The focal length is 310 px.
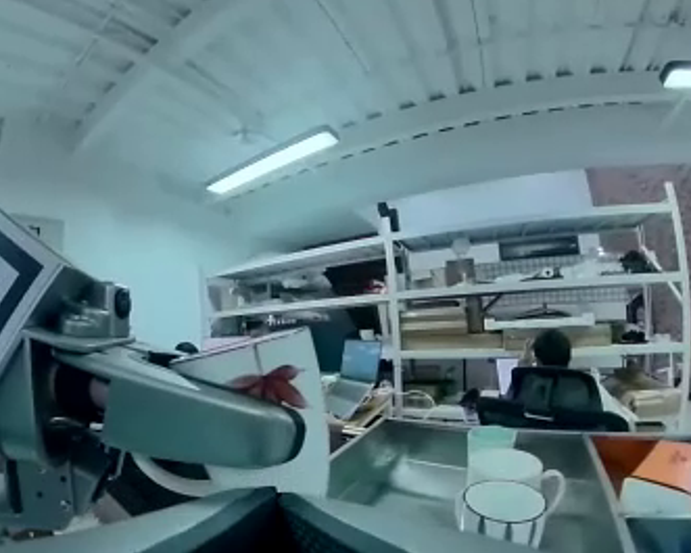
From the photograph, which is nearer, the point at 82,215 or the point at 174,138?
the point at 82,215

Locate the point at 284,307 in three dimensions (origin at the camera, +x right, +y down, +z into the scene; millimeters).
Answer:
(-529, 269, 2725)

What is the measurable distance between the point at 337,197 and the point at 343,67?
4.637ft

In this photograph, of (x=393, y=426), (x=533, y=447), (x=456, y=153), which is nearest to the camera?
(x=533, y=447)

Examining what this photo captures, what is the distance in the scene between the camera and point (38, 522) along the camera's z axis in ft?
0.25

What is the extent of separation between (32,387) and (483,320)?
7.448ft

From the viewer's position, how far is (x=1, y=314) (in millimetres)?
75

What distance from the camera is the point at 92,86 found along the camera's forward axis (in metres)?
1.53

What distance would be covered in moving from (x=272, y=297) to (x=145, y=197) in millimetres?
1679

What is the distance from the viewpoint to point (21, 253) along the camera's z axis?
0.08 m

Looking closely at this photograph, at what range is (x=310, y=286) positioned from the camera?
13.826 feet

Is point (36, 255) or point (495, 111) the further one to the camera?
point (495, 111)

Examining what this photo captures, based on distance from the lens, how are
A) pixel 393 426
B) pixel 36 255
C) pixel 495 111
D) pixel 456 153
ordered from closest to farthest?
pixel 36 255 → pixel 393 426 → pixel 495 111 → pixel 456 153

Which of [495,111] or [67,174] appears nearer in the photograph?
[67,174]

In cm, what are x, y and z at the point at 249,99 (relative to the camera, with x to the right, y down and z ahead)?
(-64.0, -131.4, 213.4)

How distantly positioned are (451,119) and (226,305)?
2568 mm

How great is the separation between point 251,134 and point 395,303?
1.51 m

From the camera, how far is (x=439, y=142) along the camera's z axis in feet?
9.38

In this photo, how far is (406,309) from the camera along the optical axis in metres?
2.31

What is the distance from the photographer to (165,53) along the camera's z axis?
136.4cm

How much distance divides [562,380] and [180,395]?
3.748ft

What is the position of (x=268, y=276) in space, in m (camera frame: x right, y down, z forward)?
(-0.842, -0.013, 3.404)

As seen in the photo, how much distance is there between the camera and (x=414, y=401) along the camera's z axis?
2.16 metres
